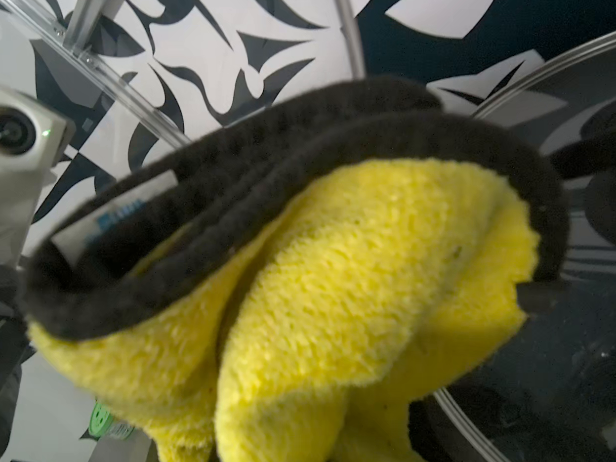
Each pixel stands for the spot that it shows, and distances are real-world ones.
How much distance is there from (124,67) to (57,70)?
12.5 centimetres

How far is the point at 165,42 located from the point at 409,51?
0.370 metres

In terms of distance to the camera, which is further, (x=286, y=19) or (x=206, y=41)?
(x=206, y=41)

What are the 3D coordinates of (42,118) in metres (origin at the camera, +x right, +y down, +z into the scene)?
(-0.122, -0.048, 0.139)

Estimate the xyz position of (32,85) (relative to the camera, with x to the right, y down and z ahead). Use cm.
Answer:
(-50.0, -24.6, 54.4)

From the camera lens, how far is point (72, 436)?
0.594m

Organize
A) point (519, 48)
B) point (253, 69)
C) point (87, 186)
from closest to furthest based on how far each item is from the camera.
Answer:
point (519, 48) → point (253, 69) → point (87, 186)

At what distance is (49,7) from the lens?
0.513 metres

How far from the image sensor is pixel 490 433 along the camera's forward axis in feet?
0.237

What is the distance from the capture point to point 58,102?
22.52 inches

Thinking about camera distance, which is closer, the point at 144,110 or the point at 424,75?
the point at 424,75

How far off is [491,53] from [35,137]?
0.394 metres

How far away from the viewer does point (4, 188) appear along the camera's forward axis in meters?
0.142

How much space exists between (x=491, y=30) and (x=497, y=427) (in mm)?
322

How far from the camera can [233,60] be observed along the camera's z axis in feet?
1.574

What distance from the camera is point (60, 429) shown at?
1.906 ft

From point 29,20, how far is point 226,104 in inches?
14.71

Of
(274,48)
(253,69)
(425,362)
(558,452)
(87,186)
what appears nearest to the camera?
(425,362)

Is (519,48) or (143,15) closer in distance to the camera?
(519,48)

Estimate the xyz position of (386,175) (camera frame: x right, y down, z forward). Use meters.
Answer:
(0.013, -0.009, 0.057)

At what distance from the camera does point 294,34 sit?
16.13 inches

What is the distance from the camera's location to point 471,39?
0.342 m
